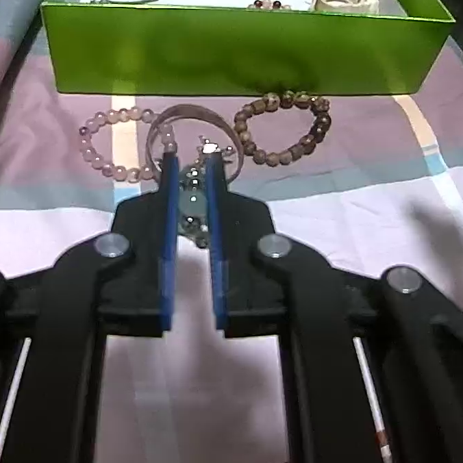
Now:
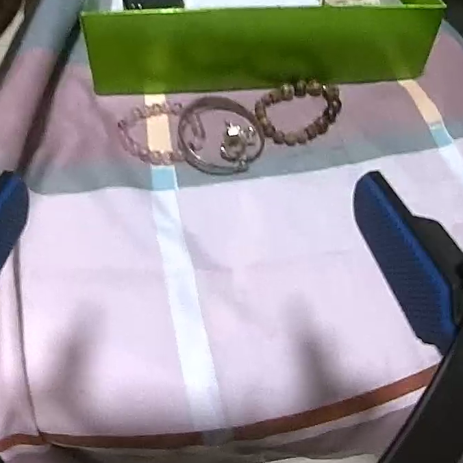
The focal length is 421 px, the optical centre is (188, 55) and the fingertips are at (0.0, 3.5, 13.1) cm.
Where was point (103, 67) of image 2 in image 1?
[67, 63]
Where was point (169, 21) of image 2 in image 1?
[142, 17]
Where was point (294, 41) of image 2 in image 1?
[281, 46]
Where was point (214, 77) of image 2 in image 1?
[191, 81]
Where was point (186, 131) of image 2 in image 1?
[155, 143]
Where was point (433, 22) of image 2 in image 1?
[438, 37]
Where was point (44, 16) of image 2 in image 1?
out of view
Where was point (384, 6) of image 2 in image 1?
[386, 15]
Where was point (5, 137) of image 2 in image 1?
out of view
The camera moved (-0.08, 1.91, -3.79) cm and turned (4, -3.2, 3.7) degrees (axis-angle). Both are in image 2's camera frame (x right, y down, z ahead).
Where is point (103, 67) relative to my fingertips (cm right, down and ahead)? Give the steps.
Match in image 1: (67, 63)
Lens distortion: small
With the camera's turn undone = (67, 63) rotated by (-4, 3.2, -3.7) degrees = (93, 99)
Disparity in y = 99 - 67 = 32 px
Pixels from centre = 99 - 55 = 44 px
Depth = (focal length × move down - pixels from centre × move ahead) / disparity = (421 × 1.91 - 44 × (-3.79)) / 32 = (804.11 - (-166.76)) / 32 = 970.87 / 32 = 30.3 cm
Right of the camera = (x - centre x) × depth / focal length = (103 - 188) × 30.3 / 421 = -6.1 cm
Down from the camera = (y - centre y) × depth / focal length = (67 - 55) × 30.3 / 421 = 0.9 cm
Offset = (right, down, depth) - fingertips = (-6.1, 0.9, 30.3) - (0.0, 3.5, 13.1) = (-6.1, -2.6, 17.2) cm
Is that point where the fingertips would close? no
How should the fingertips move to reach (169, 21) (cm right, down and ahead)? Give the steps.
Match in image 1: (142, 17)
Lens distortion: small
With the camera's turn undone = (142, 17) rotated by (-4, 3.2, -3.7) degrees = (164, 49)
Disparity in y = 49 - 21 = 28 px
Pixels from centre = 49 - 55 = -6 px
Depth = (focal length × move down - pixels from centre × move ahead) / disparity = (421 × 1.91 - (-6) × (-3.79)) / 28 = (804.11 - 22.74) / 28 = 781.37 / 28 = 27.9 cm
Right of the camera = (x - centre x) × depth / focal length = (169 - 188) × 27.9 / 421 = -1.3 cm
Down from the camera = (y - centre y) × depth / focal length = (21 - 55) × 27.9 / 421 = -2.3 cm
Offset = (right, down, depth) - fingertips = (-1.3, -2.3, 27.9) - (0.0, 3.5, 13.1) = (-1.3, -5.8, 14.8) cm
Is that point where the fingertips would close? no
